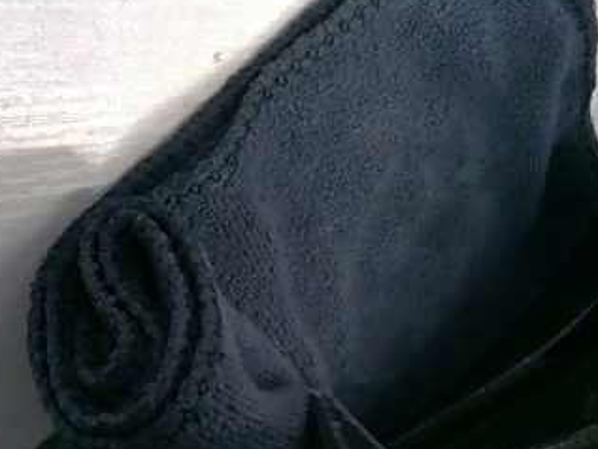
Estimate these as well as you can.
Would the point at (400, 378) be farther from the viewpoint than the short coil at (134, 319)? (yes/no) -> yes
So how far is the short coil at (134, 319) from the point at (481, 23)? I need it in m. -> 0.103 m
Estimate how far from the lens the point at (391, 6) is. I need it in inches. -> 6.0 in
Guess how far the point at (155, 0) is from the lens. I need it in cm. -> 12.2 cm
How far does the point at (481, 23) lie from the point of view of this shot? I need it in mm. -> 169 mm
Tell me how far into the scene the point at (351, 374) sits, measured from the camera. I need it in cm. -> 17.6 cm
